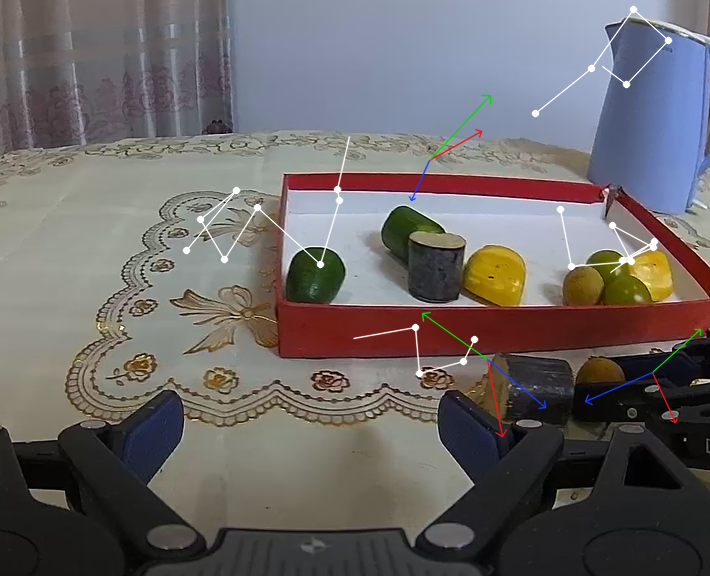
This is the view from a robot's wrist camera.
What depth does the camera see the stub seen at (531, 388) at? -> About 190 millimetres
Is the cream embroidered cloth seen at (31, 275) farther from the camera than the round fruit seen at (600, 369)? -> Yes
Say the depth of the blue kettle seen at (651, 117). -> About 459 millimetres
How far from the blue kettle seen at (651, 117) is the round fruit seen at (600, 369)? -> About 424 millimetres
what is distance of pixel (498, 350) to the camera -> About 249 millimetres
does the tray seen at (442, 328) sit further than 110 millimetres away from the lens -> Yes
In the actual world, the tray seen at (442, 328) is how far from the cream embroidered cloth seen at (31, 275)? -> About 283 millimetres
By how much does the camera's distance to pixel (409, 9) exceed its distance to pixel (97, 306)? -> About 766 millimetres
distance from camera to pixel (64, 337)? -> About 234 millimetres
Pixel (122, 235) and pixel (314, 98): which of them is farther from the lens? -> Pixel (314, 98)
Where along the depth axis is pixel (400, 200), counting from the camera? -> About 394 millimetres
